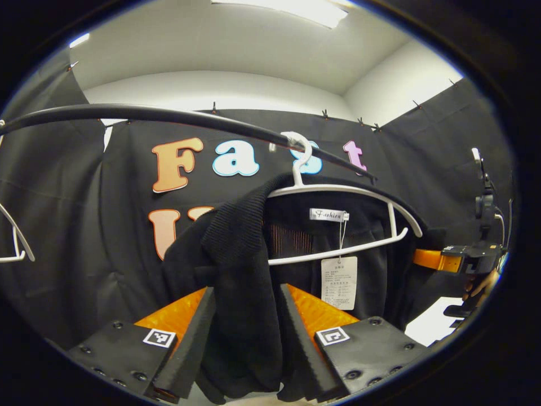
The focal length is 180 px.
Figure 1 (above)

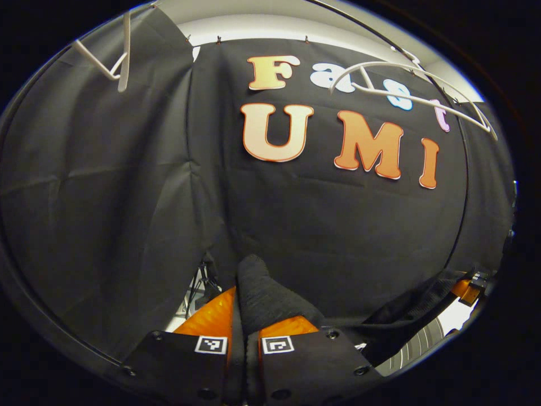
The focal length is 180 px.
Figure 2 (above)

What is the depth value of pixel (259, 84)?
That's 69.7 cm.
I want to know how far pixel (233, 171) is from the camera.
It's roughly 86.2 cm from the lens.
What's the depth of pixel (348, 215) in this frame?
Maybe 78.0 cm.
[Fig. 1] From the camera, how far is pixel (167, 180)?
I'd estimate 75.4 cm.
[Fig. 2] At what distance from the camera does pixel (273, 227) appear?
Somewhere near 90.0 cm.
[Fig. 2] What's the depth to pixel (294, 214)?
I'd say 85.2 cm.
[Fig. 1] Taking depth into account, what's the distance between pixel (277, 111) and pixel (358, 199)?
~104.3 cm
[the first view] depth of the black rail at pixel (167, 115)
13.3 cm, roughly.
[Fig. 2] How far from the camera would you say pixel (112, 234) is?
Looks like 41.5 cm.
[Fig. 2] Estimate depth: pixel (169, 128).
Somewhere near 63.0 cm.
